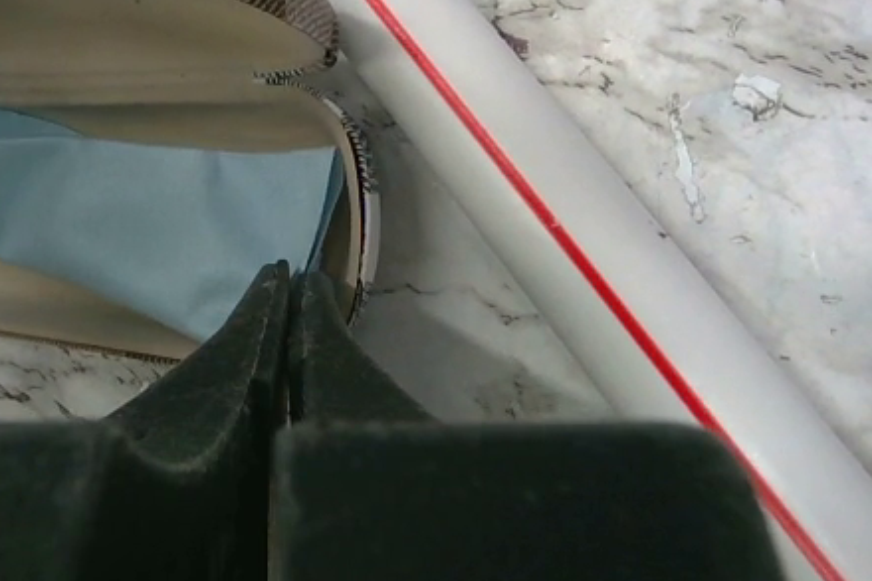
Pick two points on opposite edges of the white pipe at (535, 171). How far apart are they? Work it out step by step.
Physical size ≈ 2.4 cm
Edges: (475, 222), (582, 133)
Size in the image = √((582 − 475)² + (222 − 133)²) = 139 px
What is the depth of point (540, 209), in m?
0.126
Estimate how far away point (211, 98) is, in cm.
16.1
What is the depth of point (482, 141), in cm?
13.1
